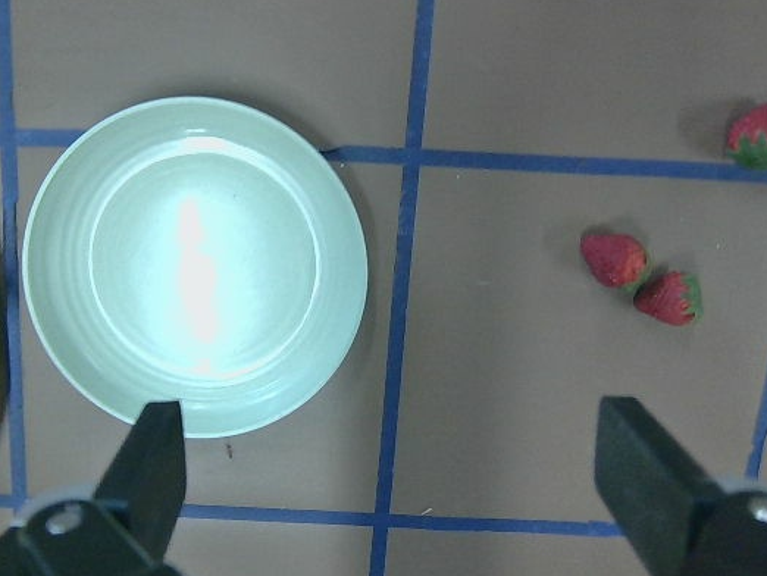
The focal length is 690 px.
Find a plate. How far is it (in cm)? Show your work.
Position in the image: (196, 268)
Edges: (26, 226), (364, 305)
Size in pixels = √((364 − 26)² + (305 − 226)²) = 347 px
True size ≈ 19.7 cm
Distance = focal length × true size ÷ size in pixels = 690 × 19.7 ÷ 347 = 39.2 cm
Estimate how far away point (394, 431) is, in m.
0.44
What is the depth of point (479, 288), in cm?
42.1
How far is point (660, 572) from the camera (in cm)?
11.4
